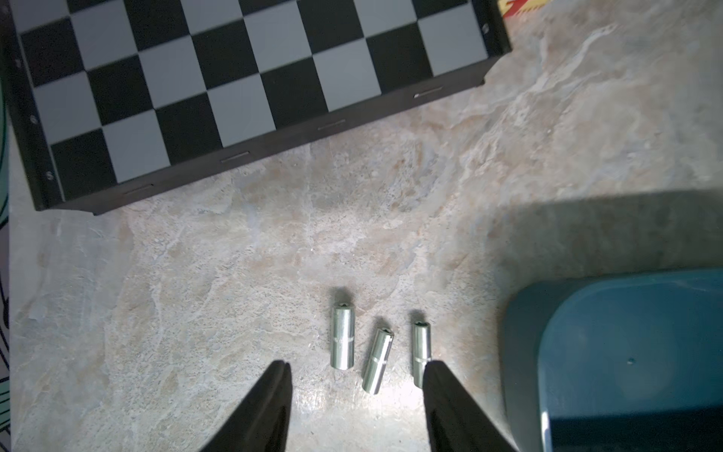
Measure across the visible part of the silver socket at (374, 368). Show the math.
Physical span ~ 5.3 cm
Opposite edges: (368, 392), (387, 328)
Apparent span = sqrt((387 - 368)**2 + (392 - 328)**2) = 67 px
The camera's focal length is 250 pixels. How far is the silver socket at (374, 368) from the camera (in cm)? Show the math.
Depth = focal length * physical span / apparent span = 250 * 5.3 / 67 = 19.8 cm
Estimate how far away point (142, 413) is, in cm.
21.7
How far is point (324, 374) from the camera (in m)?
0.217
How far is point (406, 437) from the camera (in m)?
0.215
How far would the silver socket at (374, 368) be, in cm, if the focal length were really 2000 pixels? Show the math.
Depth = focal length * physical span / apparent span = 2000 * 5.3 / 67 = 158.2 cm
